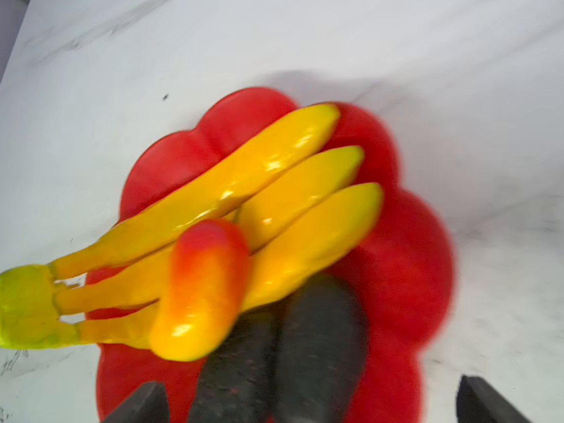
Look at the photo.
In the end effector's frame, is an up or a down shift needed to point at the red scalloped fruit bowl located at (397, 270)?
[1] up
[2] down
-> 2
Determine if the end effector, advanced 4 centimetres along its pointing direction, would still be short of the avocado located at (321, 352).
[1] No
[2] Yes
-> 2
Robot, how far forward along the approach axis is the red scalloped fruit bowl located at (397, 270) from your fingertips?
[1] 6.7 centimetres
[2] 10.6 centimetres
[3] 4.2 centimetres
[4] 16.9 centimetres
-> 2
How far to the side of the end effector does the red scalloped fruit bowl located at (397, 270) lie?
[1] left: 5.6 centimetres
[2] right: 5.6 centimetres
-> 2
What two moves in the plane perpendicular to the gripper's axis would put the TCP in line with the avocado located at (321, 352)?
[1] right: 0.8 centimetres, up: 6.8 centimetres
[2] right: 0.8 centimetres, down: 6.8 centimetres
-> 2
